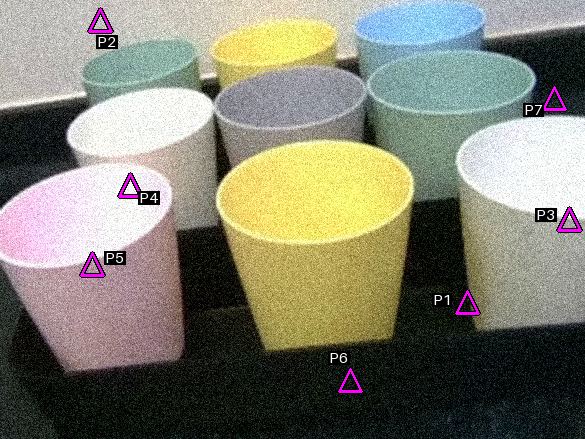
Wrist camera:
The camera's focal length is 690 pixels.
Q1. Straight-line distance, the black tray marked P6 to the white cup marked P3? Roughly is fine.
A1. 10 centimetres

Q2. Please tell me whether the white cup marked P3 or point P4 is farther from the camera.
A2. Point P4

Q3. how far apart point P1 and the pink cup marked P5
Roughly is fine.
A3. 18 centimetres

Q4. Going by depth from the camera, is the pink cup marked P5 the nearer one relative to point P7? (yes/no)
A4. Yes

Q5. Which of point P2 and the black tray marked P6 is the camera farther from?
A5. Point P2

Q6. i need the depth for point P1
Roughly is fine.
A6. 34 centimetres

